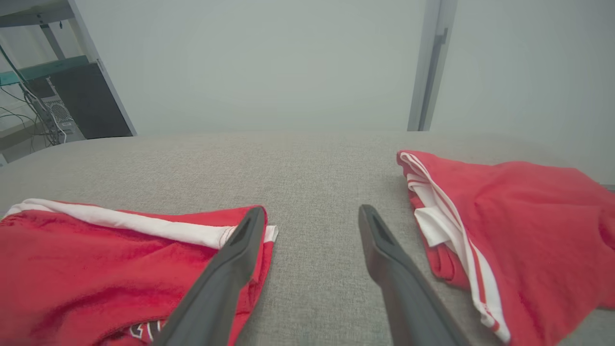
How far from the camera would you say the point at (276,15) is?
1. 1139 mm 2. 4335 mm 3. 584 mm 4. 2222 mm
3
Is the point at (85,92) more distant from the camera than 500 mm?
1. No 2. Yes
2
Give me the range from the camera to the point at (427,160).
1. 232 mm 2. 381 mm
1
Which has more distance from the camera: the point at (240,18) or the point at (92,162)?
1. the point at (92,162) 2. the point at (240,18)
2
